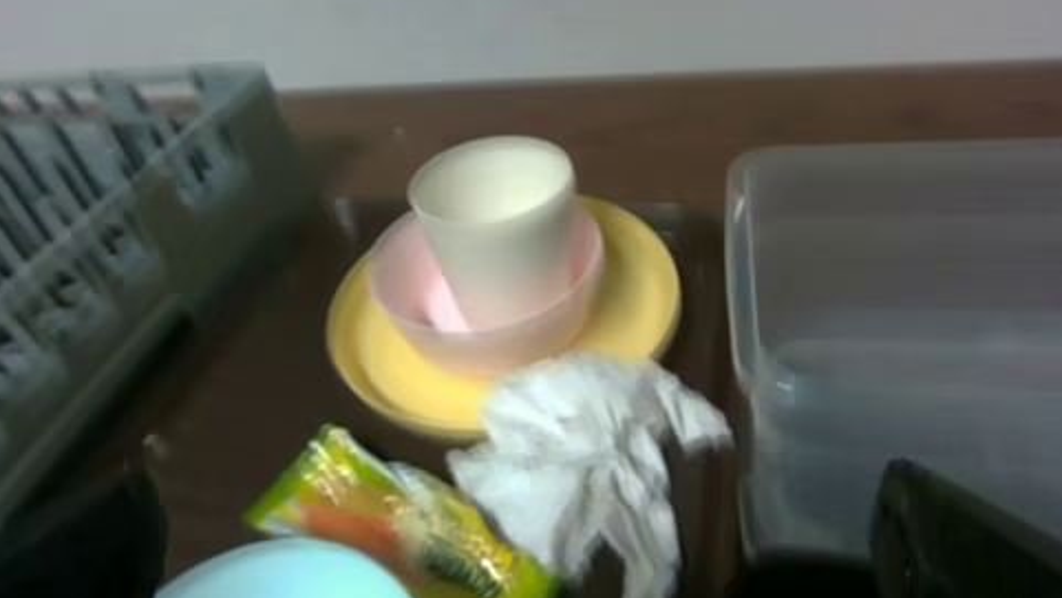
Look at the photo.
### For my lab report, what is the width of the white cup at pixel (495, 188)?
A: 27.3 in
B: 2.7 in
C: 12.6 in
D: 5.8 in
B: 2.7 in

